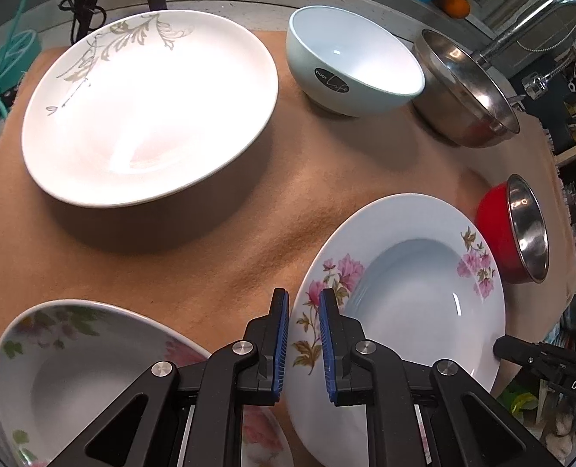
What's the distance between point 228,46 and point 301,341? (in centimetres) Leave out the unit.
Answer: 20.7
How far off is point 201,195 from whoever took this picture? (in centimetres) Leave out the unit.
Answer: 14.9
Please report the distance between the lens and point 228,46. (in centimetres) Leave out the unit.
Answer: 16.3
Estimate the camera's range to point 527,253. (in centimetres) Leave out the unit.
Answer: 20.3
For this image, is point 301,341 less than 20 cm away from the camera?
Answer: Yes
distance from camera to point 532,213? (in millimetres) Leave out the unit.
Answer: 201
